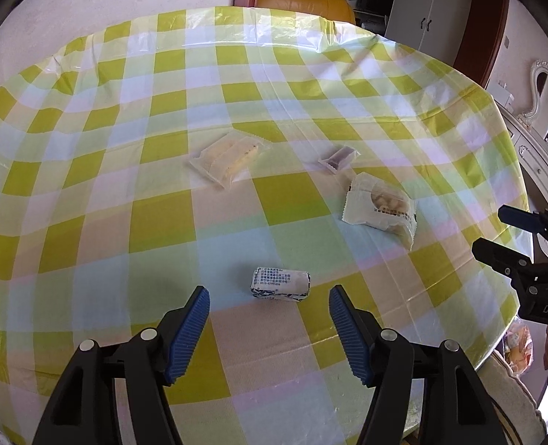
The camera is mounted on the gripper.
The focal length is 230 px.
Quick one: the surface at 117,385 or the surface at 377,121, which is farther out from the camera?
The surface at 377,121.
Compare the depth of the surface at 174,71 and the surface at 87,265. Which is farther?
The surface at 174,71.
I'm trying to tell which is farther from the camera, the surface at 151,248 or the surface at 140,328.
The surface at 151,248.
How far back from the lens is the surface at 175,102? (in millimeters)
Roughly 281 mm.
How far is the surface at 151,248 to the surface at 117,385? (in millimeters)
Roughly 105 mm.
